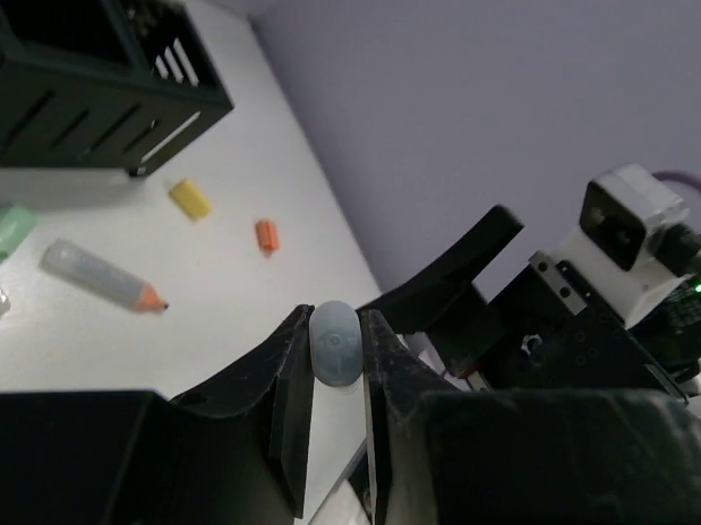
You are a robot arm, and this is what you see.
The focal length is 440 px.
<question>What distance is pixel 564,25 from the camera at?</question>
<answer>roughly 67.0 cm</answer>
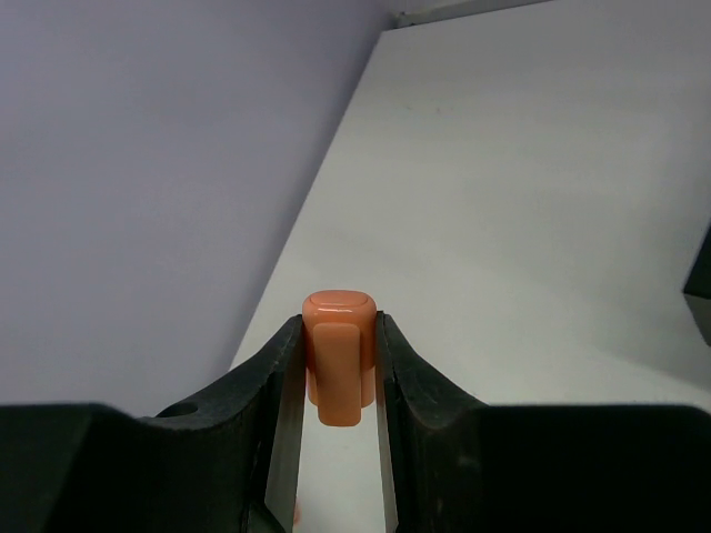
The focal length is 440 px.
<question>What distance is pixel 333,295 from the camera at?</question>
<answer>roughly 14.1 cm</answer>
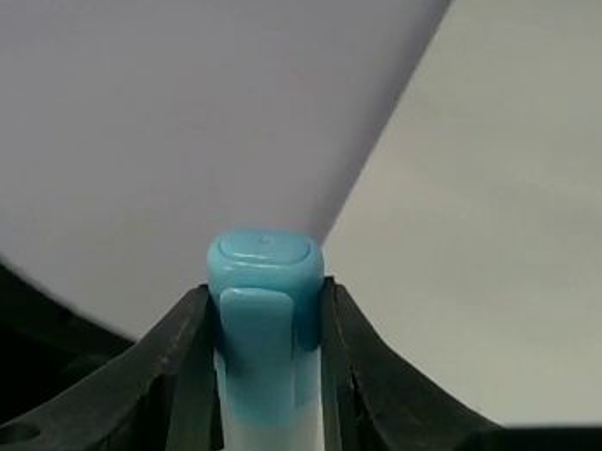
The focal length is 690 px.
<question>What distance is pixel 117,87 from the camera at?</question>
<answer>roughly 59.5 cm</answer>
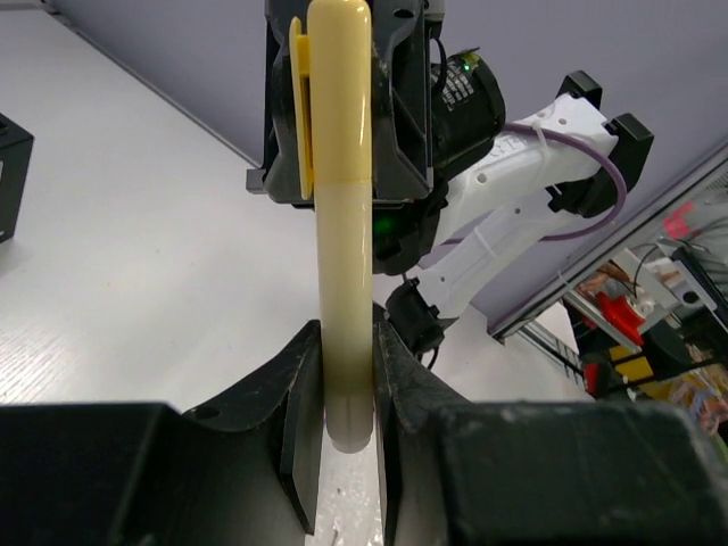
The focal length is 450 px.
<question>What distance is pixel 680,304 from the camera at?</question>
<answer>roughly 78.2 cm</answer>
